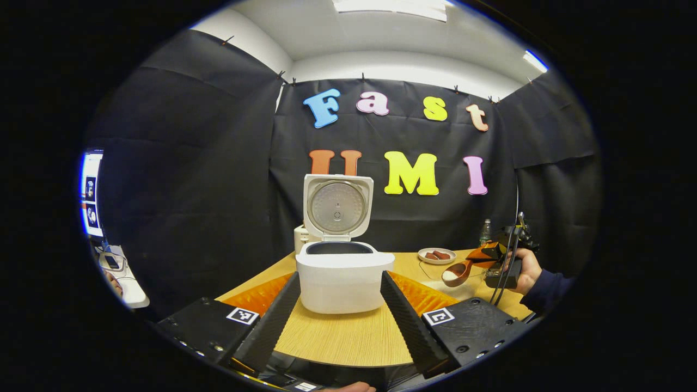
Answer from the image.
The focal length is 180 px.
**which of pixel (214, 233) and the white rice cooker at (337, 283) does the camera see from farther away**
pixel (214, 233)

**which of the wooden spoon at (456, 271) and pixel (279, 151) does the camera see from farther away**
pixel (279, 151)

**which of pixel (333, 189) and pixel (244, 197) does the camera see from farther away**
pixel (244, 197)

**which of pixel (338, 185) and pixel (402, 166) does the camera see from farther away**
pixel (402, 166)

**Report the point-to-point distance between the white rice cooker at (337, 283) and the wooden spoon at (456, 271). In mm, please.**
309 millimeters

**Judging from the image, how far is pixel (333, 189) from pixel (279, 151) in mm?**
671 millimeters

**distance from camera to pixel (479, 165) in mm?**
935 millimeters

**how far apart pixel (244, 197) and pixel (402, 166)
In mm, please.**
944 millimeters

